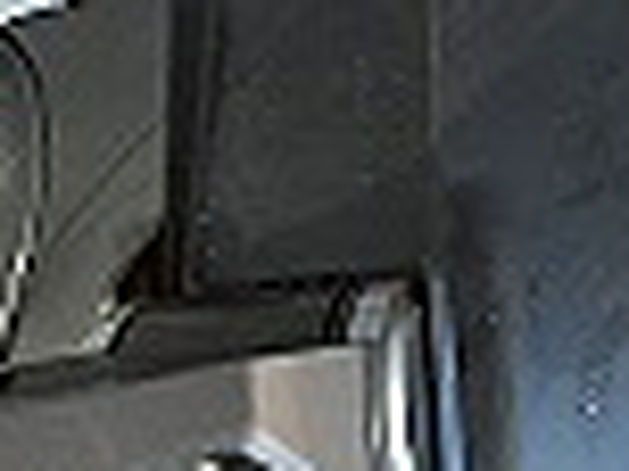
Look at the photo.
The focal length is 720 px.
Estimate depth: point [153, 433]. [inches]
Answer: ~8.5 inches
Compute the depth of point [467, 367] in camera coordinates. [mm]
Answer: ~398 millimetres
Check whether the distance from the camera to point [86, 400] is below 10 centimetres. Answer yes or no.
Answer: no
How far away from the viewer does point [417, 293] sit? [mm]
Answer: ~385 millimetres
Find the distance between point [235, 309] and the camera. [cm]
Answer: ~38.9 centimetres
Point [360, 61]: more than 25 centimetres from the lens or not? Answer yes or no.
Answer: yes
